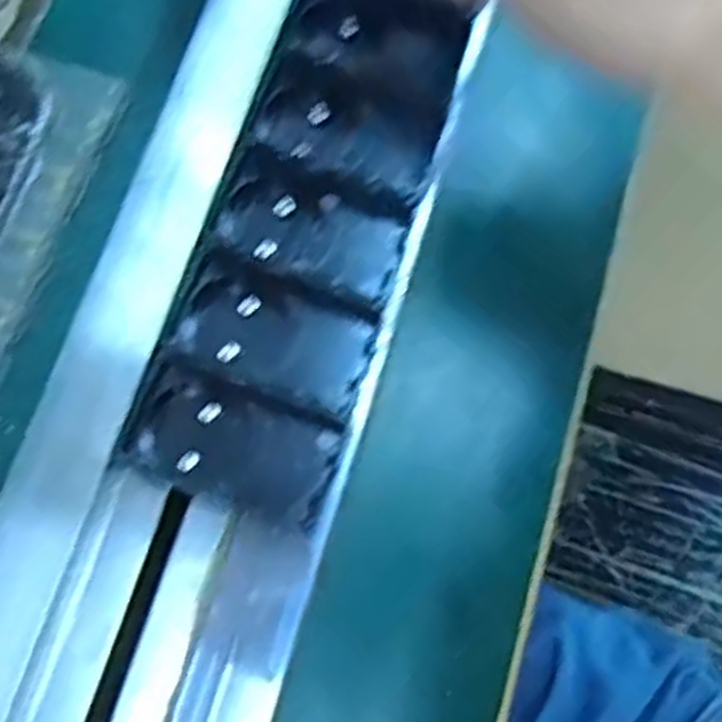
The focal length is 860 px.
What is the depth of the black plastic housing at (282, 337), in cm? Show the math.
Opposite edges: (185, 311), (364, 379)
True span ≈ 7.2 cm
Span in the image = √((364 - 185)² + (379 - 311)²) = 191 px
Distance = focal length × true span / span in the image = 860 × 7.2 / 191 = 32.4 cm
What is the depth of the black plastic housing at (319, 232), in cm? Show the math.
Opposite edges: (223, 201), (395, 275)
True span ≈ 6.9 cm
Span in the image = √((395 - 223)² + (275 - 201)²) = 187 px
Distance = focal length × true span / span in the image = 860 × 6.9 / 187 = 31.7 cm
